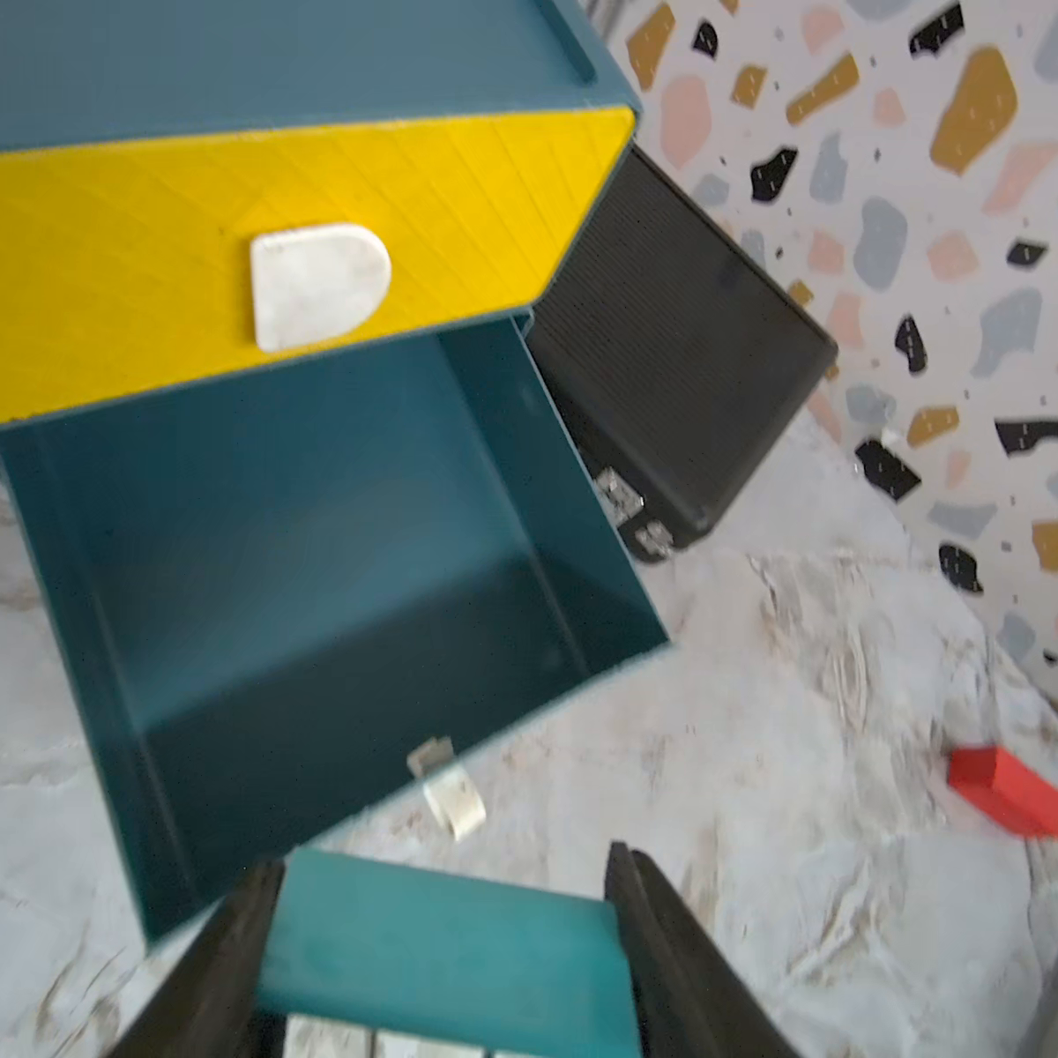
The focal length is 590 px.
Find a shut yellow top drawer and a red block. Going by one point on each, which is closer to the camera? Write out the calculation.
Shut yellow top drawer: at (162, 257), depth ≈ 13.2 cm
Red block: at (1009, 792), depth ≈ 36.7 cm
Compare the depths: 13.2 < 36.7
Closer to the camera: shut yellow top drawer
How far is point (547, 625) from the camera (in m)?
0.263
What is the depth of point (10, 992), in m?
0.235
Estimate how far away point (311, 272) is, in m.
0.145
